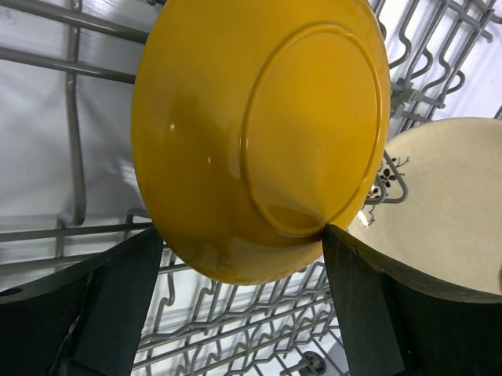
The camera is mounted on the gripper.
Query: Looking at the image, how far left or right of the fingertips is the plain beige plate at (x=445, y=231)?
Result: right 14.4 cm
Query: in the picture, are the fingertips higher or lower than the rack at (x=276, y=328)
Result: higher
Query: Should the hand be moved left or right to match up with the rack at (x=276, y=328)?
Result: right
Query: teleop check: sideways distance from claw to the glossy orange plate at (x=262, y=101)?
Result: right 0.9 cm
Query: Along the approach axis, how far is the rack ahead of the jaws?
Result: 1.1 cm
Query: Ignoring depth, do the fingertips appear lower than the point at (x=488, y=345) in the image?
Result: no
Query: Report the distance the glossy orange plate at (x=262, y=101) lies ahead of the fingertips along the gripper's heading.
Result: 1.0 cm
